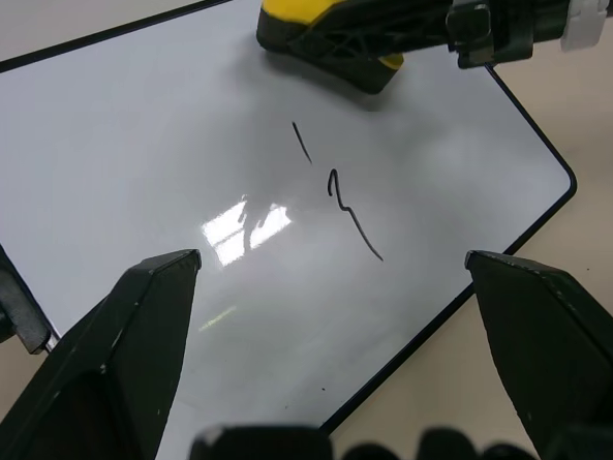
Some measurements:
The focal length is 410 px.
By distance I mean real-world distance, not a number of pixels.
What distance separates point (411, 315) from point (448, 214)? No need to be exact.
6 centimetres

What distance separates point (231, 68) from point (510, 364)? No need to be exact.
18 centimetres

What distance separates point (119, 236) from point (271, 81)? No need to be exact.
11 centimetres

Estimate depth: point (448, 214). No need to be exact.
23 centimetres

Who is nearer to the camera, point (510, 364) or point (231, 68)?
Point (510, 364)

